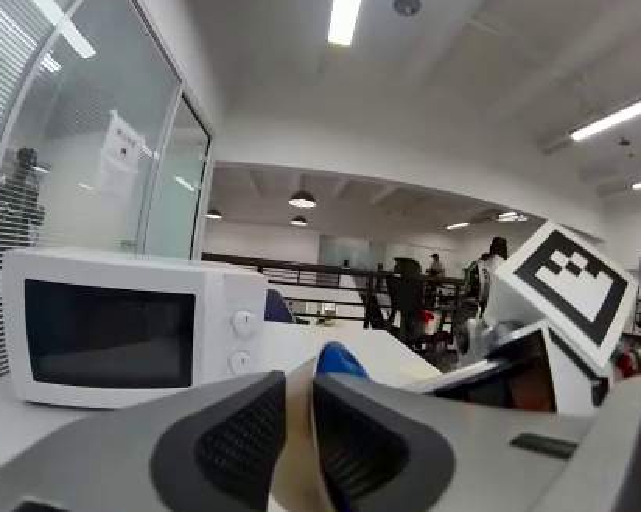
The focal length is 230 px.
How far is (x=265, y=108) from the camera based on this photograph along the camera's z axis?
2.420m

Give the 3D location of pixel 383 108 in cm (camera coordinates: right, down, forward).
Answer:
(81.4, -181.1, 260.6)

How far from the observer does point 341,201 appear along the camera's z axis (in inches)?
164.19

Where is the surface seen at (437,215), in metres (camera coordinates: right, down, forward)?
(2.294, -0.775, 4.383)

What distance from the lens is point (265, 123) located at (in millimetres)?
2428

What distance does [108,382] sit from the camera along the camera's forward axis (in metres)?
0.244

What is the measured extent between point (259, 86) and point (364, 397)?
10.533 feet

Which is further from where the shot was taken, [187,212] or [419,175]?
[419,175]

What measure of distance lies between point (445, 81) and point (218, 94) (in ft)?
9.069

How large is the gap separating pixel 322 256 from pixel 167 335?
12.739 feet

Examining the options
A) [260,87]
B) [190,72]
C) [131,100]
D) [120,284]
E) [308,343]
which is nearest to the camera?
[120,284]

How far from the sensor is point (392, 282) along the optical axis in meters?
2.190

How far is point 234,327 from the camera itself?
14.01 inches

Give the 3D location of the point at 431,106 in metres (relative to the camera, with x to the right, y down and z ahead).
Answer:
(1.509, -1.943, 2.687)

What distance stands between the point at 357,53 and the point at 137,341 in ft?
10.432

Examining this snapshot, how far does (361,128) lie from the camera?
8.465ft

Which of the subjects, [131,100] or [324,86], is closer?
[131,100]

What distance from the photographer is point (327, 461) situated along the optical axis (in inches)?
3.43

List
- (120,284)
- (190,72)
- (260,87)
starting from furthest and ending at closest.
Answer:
(260,87) → (190,72) → (120,284)

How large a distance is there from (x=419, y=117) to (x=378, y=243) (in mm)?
2239

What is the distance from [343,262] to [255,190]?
2.035 meters

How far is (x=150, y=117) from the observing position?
112.2cm

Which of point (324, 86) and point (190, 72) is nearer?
point (190, 72)
